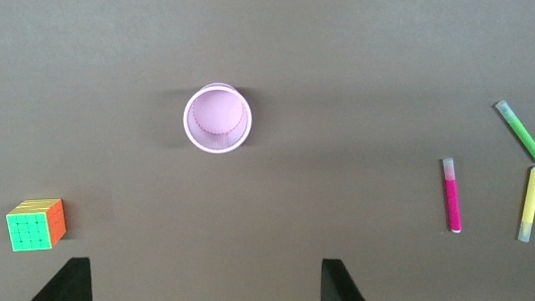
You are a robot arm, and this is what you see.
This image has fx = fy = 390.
To be aimed dead at the pink cup at (x=217, y=118), I should move in my camera view up.
Counting only the direction the gripper points, the pink cup at (x=217, y=118) is ahead of the jaw tips by 44.1cm.
